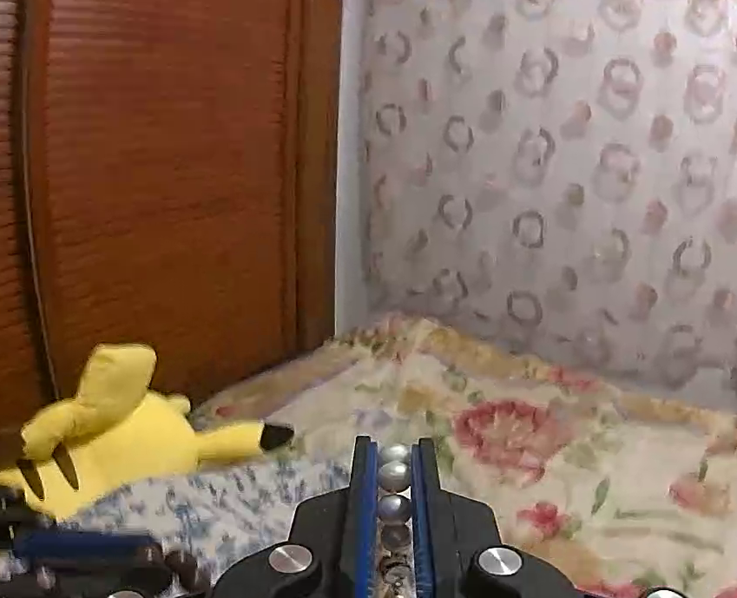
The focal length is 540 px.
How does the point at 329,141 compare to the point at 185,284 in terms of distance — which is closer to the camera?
the point at 185,284

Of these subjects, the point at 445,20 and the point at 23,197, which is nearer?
the point at 23,197

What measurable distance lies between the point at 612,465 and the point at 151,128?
3.854ft

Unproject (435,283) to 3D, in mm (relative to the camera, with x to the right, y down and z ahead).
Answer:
(289, -68, 2318)

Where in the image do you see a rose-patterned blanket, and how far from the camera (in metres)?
(615, 483), 0.937 metres

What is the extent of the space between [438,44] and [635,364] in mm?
1523

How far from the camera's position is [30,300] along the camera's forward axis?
0.866 meters

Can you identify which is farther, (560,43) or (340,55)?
(340,55)

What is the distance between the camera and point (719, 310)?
1679 millimetres

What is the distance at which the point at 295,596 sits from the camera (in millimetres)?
75

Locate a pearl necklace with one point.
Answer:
(394, 523)

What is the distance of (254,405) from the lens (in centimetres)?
113.1

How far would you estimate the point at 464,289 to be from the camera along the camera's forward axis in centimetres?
224.9

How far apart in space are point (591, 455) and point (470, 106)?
149.9cm

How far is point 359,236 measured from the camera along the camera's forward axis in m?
2.484

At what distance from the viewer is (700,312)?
172.8cm

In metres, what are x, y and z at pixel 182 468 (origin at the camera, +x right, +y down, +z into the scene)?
(-0.285, 0.254, 0.752)

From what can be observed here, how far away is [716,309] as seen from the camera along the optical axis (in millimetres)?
1686

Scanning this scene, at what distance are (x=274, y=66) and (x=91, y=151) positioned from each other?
21.86 inches
